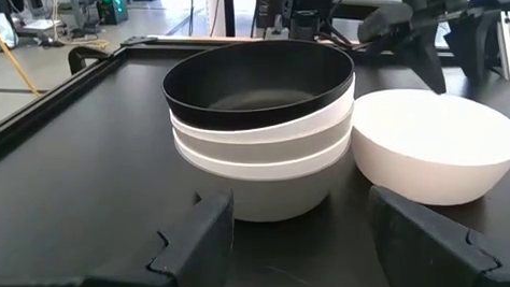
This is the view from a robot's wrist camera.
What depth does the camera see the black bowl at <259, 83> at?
38.0 cm or so.
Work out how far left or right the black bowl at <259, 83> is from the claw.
Approximately 2.4 cm to the left.
